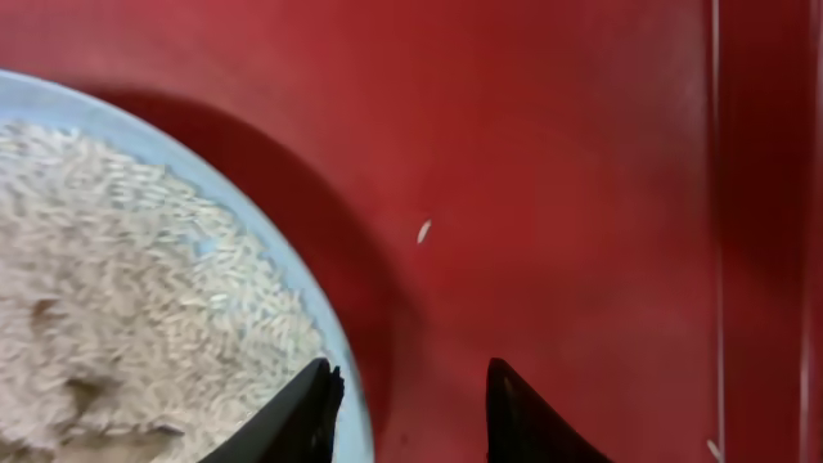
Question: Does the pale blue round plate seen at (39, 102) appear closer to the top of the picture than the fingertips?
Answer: Yes.

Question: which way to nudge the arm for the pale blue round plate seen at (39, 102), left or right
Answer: Left.

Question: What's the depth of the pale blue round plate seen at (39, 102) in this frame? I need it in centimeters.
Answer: 9.7 cm.

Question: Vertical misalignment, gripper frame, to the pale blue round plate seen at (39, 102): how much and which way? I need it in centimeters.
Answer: Up 5.7 cm.

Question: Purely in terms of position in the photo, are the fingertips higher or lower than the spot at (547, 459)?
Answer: Higher.

